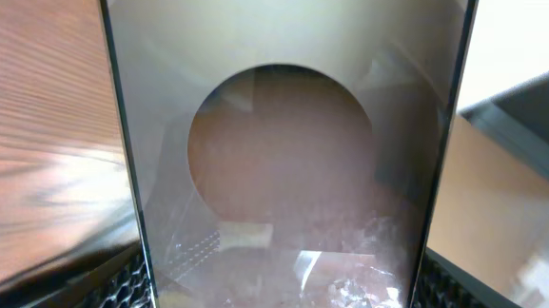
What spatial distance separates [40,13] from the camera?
186 millimetres

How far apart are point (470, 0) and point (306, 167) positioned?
0.05m

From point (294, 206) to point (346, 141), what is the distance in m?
0.02

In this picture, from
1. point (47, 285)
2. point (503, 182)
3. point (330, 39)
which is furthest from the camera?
point (503, 182)

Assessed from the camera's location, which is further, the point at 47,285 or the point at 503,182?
the point at 503,182

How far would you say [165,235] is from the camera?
0.282ft

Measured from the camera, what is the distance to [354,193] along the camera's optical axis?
0.08 metres

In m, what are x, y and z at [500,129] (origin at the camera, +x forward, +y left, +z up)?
(0.853, -0.644, 0.069)

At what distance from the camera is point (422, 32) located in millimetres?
65

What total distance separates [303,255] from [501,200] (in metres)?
0.97

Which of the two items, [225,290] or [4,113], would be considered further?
[4,113]

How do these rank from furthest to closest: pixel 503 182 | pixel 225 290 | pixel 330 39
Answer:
pixel 503 182
pixel 225 290
pixel 330 39

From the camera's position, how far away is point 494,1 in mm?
482

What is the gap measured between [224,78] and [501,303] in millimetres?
76

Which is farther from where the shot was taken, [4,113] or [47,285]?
[47,285]

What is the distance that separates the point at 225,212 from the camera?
0.08 metres

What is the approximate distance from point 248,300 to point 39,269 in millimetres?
442

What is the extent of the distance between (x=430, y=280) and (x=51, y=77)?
260mm

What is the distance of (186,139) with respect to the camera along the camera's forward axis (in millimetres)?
77

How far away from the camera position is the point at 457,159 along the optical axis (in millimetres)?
859

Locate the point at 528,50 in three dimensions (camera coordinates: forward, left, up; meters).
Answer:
(0.512, -0.436, 0.177)

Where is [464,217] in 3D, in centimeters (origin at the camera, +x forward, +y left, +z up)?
(84.0, -53.0, -17.6)

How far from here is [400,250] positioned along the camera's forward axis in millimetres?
85
